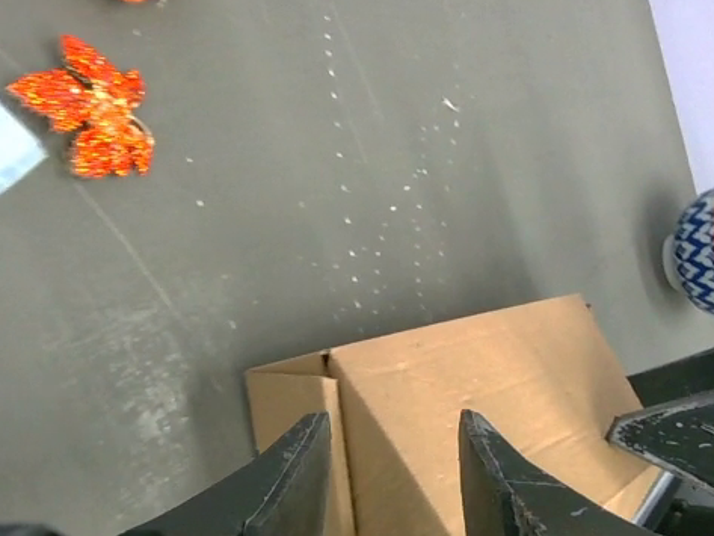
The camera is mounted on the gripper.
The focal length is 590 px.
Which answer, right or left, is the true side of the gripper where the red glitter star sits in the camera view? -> Left.
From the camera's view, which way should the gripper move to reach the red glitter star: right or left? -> Left.
